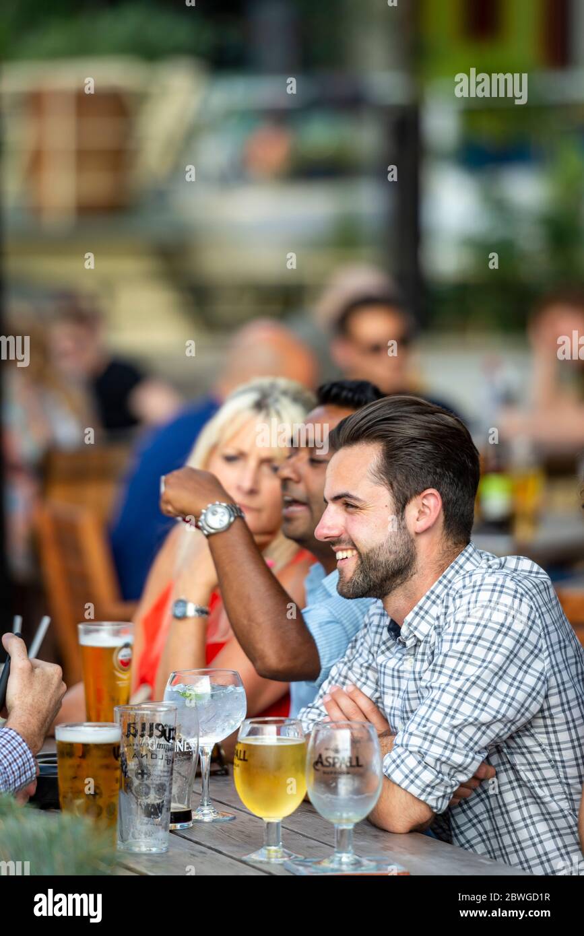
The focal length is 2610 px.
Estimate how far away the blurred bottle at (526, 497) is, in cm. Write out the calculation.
Edges: (522, 436), (526, 543)
Physical size ≈ 37.1 cm
Size in the image = √((526 − 522)² + (543 − 436)²) = 107 px
Depth = focal length × physical size / size in the image = 2610 × 37.1 / 107 = 905.0 cm
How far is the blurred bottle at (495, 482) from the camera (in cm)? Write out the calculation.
Edges: (495, 444), (495, 533)
Physical size ≈ 29.4 cm
Size in the image = 533 − 444 = 89 px
Depth = focal length × physical size / size in the image = 2610 × 29.4 / 89 = 862.2 cm
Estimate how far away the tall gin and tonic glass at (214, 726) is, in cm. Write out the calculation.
Edges: (206, 669), (206, 823)
Physical size ≈ 21.7 cm
Size in the image = 823 − 669 = 154 px
Depth = focal length × physical size / size in the image = 2610 × 21.7 / 154 = 367.8 cm
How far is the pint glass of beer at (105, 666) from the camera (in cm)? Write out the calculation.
Edges: (105, 622), (105, 722)
Physical size ≈ 17.3 cm
Size in the image = 722 − 622 = 100 px
Depth = focal length × physical size / size in the image = 2610 × 17.3 / 100 = 451.5 cm
